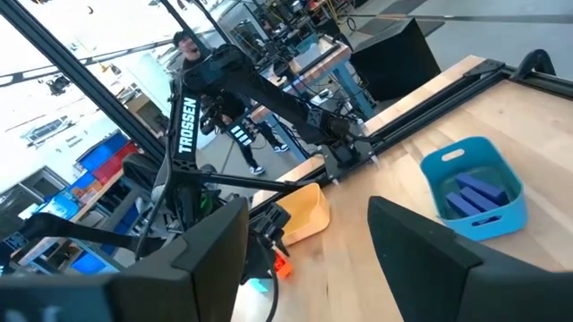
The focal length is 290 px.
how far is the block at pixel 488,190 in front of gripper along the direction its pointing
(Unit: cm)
Approximately 26.3 cm.
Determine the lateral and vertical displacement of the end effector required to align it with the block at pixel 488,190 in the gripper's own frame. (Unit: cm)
In the tool frame, pointing the fingers straight at the block at pixel 488,190 calls for a shift of 27.0 cm to the right and 12.6 cm down.
